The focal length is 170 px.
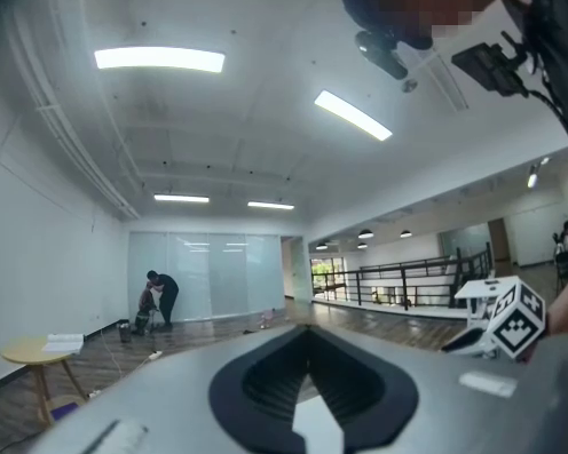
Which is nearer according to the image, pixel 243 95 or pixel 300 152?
pixel 243 95

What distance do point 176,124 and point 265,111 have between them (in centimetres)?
145.1

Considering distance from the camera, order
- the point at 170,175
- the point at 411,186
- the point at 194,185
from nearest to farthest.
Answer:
the point at 411,186, the point at 170,175, the point at 194,185

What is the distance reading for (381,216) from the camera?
3.214 m

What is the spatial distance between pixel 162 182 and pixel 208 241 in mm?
1864

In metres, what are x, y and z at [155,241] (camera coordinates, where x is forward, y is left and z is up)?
(3.834, 3.190, -0.301)

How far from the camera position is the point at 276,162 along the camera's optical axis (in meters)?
3.875

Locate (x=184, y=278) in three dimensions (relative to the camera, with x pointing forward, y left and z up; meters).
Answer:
(3.878, 2.441, -1.205)

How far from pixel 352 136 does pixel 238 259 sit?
393.1cm

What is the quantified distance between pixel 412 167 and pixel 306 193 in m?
2.872

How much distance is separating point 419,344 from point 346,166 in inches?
156.86

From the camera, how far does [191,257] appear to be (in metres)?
4.086

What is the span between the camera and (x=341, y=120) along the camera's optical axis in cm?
271.0

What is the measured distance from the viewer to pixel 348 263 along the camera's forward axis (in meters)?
5.199

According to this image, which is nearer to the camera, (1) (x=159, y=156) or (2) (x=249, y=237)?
(1) (x=159, y=156)

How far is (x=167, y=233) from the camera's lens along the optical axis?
4005 millimetres

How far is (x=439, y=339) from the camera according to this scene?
1.336 metres

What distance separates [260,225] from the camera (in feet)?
16.523

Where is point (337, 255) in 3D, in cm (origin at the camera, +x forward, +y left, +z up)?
(515.5, -165.1, -88.0)

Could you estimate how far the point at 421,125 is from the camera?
91.74 inches

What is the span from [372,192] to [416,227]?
10.638 ft

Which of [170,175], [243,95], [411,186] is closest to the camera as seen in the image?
[243,95]

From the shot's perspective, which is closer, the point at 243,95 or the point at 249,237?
the point at 243,95
